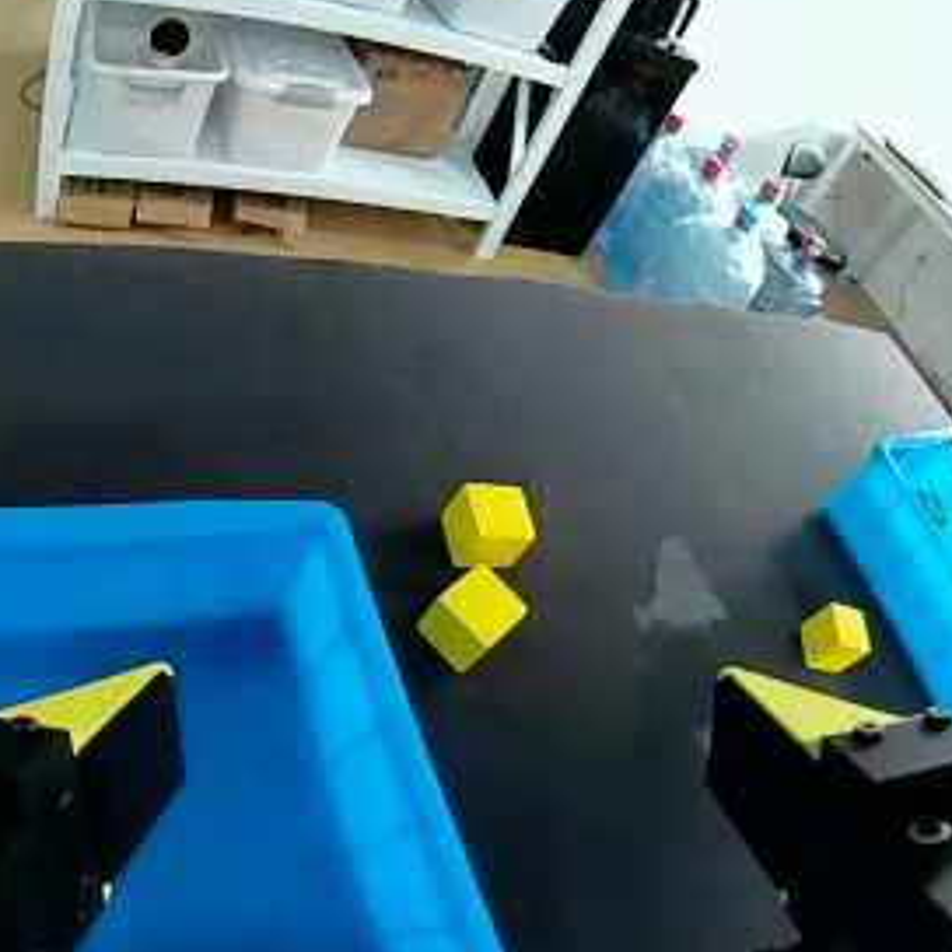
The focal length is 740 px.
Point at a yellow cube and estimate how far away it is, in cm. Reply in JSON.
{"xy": [474, 607], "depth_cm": 30.0}
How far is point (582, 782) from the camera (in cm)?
29.1
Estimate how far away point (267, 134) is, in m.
1.45
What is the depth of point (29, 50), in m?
1.78
